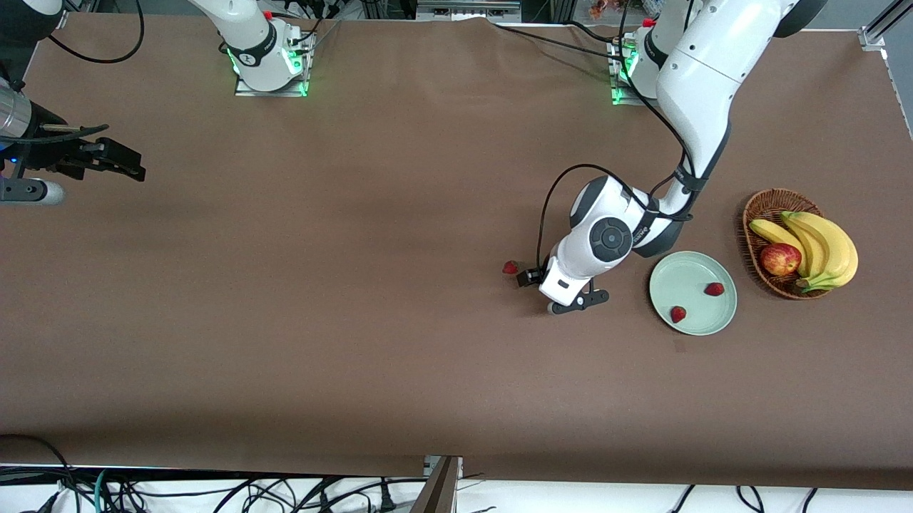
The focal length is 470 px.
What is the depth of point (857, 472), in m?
0.96
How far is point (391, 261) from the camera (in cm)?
110.6
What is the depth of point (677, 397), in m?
1.00
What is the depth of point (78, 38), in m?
1.32
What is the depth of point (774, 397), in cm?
101.0
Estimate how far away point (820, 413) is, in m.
1.00
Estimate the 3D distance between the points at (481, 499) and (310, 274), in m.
0.62
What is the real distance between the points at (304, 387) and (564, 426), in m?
0.57
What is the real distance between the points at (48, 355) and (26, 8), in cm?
91.2
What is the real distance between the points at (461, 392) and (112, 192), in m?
1.00
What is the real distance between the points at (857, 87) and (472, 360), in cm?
129.8
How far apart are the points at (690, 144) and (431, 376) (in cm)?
67.7
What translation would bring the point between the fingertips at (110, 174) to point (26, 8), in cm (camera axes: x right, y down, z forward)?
12.2, -10.6, -26.8
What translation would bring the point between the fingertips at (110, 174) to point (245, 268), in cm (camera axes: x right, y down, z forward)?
1.9, 15.1, 40.1
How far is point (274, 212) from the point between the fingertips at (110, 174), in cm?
45.4
